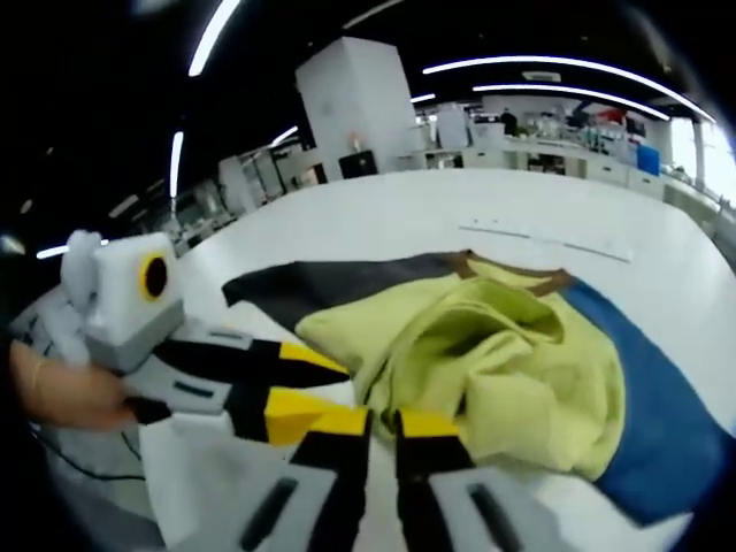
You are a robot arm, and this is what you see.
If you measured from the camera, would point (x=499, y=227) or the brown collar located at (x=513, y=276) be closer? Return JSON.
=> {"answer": "brown collar located at (x=513, y=276)"}
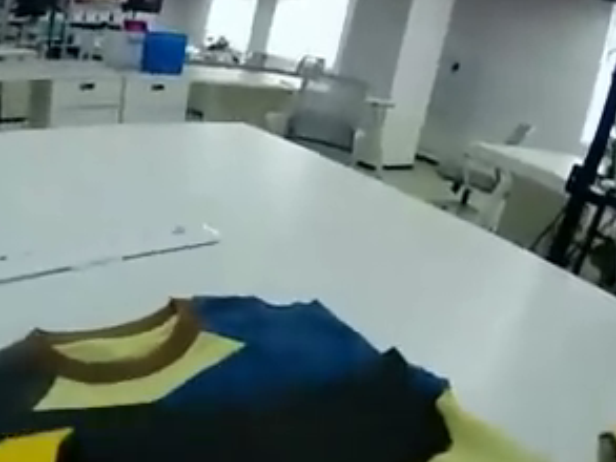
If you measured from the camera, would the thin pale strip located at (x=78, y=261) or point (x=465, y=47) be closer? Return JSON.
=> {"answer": "thin pale strip located at (x=78, y=261)"}
